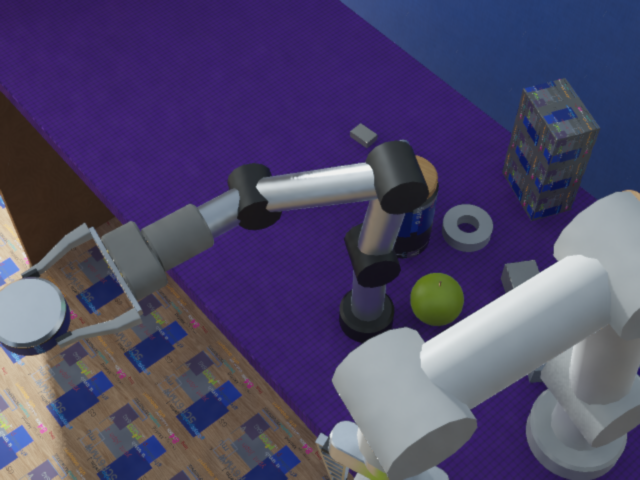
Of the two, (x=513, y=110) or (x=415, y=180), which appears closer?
(x=415, y=180)

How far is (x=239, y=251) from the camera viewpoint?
4.411 feet

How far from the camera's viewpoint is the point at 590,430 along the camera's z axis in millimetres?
1042

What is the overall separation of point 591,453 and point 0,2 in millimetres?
1209

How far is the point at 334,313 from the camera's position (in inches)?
50.64

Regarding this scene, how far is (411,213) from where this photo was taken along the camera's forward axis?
4.100 ft

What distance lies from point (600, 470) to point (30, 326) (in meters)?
0.677

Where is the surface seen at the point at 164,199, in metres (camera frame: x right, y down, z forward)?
(-0.227, -0.059, 1.398)

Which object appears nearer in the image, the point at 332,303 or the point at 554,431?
the point at 554,431

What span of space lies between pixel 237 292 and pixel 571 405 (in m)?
0.475

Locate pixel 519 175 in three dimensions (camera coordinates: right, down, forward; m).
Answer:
(0.287, -0.093, 1.376)

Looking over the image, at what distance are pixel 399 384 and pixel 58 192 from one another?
1.536 metres

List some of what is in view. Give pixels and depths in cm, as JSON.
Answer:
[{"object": "block", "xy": [363, 135], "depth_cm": 145.7}, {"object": "box", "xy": [549, 148], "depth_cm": 126.4}]

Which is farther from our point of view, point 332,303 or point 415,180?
point 332,303

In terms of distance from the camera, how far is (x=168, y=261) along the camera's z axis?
3.601 ft

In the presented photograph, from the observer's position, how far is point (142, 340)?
2152 mm

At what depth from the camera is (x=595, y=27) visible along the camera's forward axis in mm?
1687

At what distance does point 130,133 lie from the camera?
1473 millimetres
